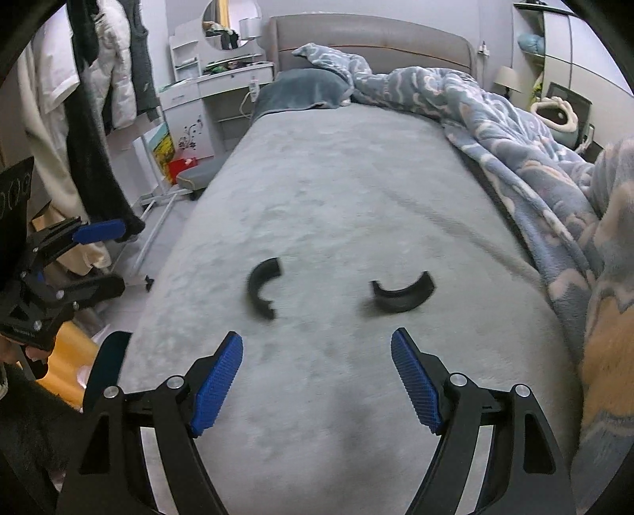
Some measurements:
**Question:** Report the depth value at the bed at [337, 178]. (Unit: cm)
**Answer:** 34.7 cm

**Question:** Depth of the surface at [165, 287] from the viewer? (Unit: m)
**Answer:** 0.225 m

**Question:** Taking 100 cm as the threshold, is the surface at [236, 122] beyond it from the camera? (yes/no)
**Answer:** yes

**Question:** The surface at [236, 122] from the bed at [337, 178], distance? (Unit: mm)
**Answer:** 1643 mm

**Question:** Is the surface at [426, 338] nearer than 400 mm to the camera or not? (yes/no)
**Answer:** yes

